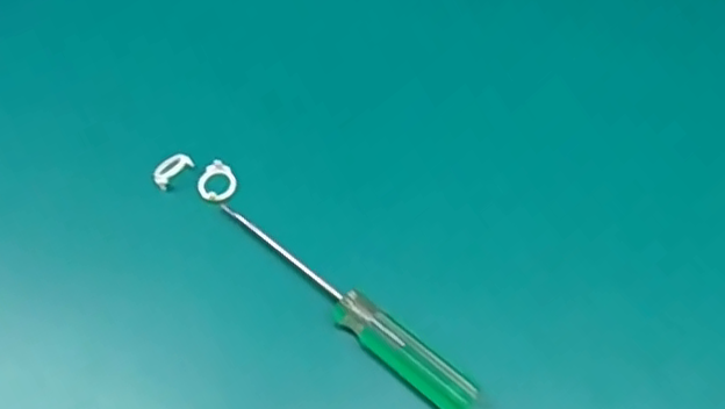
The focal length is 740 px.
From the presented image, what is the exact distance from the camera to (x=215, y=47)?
0.435 meters

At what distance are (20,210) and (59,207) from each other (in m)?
0.023

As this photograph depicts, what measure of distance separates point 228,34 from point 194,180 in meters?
0.165

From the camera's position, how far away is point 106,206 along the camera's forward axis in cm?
42.1

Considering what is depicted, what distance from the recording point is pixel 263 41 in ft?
1.409

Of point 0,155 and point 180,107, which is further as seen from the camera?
point 180,107

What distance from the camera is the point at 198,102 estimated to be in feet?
1.462

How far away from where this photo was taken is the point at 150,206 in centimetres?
43.5

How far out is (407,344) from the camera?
249 millimetres

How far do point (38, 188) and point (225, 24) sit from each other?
139mm

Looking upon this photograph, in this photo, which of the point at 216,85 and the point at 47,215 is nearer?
the point at 47,215

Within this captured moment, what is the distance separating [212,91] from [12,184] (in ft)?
0.409

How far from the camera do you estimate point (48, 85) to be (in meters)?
0.408

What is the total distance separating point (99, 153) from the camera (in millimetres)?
420

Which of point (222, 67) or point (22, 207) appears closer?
point (22, 207)

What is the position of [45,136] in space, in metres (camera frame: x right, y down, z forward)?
(-0.174, -0.037, 0.404)

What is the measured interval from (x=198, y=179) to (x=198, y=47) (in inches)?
6.64

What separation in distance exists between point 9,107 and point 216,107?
114 mm

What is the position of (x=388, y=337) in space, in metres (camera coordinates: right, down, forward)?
(0.009, 0.045, 0.249)

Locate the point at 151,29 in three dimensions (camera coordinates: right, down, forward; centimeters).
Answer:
(-12.1, -10.1, 42.3)

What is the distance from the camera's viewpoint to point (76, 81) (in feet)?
1.333
